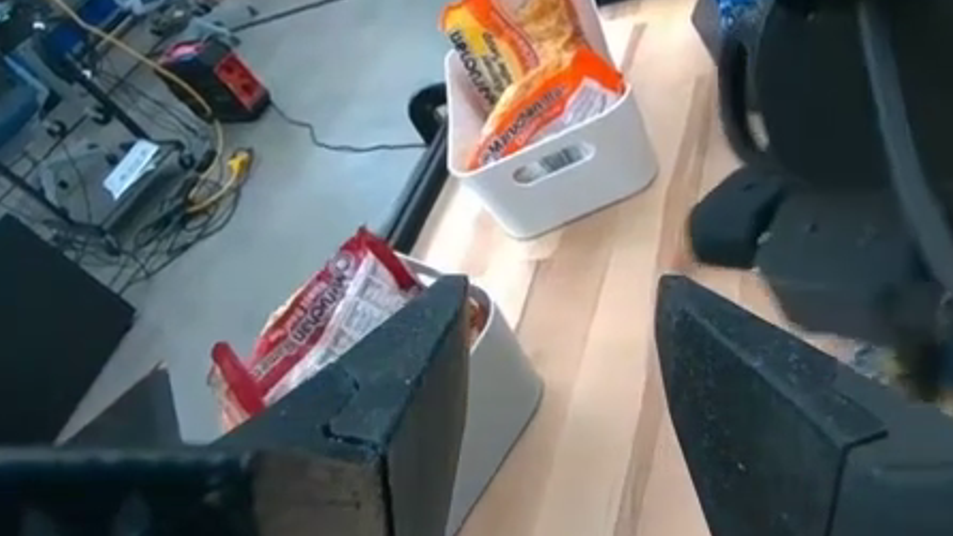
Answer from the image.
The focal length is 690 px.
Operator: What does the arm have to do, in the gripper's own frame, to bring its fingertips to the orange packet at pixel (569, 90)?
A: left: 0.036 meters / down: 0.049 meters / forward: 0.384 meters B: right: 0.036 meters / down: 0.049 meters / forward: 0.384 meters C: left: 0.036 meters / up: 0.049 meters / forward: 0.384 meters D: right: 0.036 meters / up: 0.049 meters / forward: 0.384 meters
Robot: B: right: 0.036 meters / down: 0.049 meters / forward: 0.384 meters
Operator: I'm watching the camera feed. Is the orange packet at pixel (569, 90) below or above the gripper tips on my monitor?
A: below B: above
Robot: B: above
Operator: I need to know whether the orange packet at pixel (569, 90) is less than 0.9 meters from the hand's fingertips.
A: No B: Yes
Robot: B: Yes
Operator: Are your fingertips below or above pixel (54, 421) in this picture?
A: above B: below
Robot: A: above
